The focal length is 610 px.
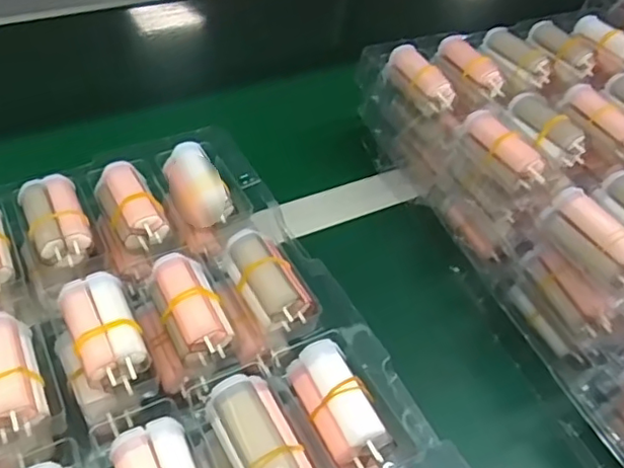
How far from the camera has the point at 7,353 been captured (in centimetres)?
31.8

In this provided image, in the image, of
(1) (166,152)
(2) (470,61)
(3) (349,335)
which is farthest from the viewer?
(2) (470,61)

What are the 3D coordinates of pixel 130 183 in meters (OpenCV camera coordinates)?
(-0.128, -0.035, 0.420)

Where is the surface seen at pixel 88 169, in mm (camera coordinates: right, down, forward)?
(-165, -48, 440)

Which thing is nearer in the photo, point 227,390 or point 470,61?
point 227,390

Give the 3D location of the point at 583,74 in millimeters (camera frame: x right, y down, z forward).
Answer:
(242, -143, 557)

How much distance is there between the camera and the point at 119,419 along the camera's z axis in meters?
0.350

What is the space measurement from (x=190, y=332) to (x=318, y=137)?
53.13 inches

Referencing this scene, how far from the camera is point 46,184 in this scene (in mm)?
408

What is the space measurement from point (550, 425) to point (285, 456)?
8.22 inches

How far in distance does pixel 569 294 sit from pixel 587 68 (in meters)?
0.251

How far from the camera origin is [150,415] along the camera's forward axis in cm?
35.9

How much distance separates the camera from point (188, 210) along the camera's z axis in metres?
0.445

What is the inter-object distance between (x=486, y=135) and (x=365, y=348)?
0.640ft

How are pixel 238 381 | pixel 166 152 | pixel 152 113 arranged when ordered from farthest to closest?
pixel 152 113, pixel 166 152, pixel 238 381

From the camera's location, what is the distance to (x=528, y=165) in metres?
0.434

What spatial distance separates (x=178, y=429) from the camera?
1.003ft

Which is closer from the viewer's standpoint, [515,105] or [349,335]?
[349,335]

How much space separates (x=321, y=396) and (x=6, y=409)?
0.165m

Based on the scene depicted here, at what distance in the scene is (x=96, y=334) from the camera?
0.330 metres

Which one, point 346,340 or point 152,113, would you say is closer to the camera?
point 346,340

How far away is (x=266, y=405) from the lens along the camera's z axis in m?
0.322

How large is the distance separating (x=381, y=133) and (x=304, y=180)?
1.175 m
